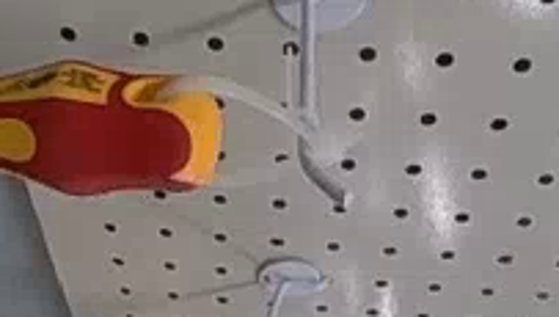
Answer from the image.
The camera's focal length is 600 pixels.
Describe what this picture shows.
A red and yellow tool handle with a clear loop is next to a hook on a pale board dotted with rows of dark holes.
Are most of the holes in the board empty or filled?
Mostly empty
Order the point at column 81, row 103 and the point at column 45, row 45 by distance to the camera: which is closest?
the point at column 81, row 103
If I'm looking through this camera, how far away is the screwdriver near column 23, row 125 in cm?
13.3 cm
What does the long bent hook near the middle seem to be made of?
It seems to be made of metal.
Check: the point at column 56, row 31 nearer than 12 cm to camera? True or false?
false
How far does the point at column 210, row 141 lie from the point of view of this shot in cm?
13.8 cm
